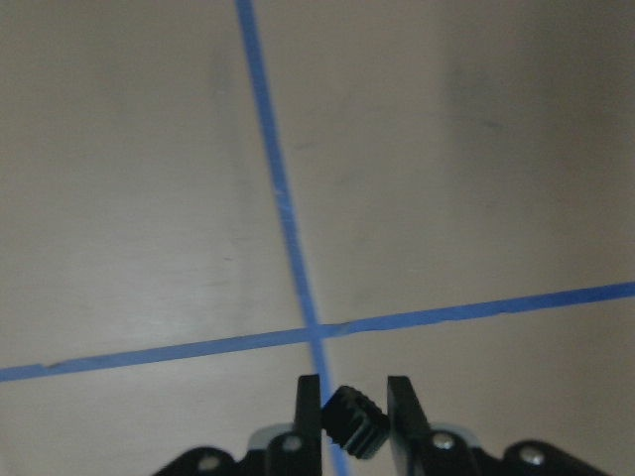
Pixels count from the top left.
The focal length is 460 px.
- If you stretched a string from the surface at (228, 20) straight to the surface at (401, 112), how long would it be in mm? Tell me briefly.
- Looks like 114 millimeters.
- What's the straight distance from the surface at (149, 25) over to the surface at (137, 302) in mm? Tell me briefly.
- About 174 millimeters.
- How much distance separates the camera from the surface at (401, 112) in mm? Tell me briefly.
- Roughly 274 millimeters from the viewpoint.
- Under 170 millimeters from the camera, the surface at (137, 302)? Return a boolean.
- False
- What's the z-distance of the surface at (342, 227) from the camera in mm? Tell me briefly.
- Somewhere near 291 millimeters.
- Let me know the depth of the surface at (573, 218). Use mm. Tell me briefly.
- Somewhere near 283 millimeters.
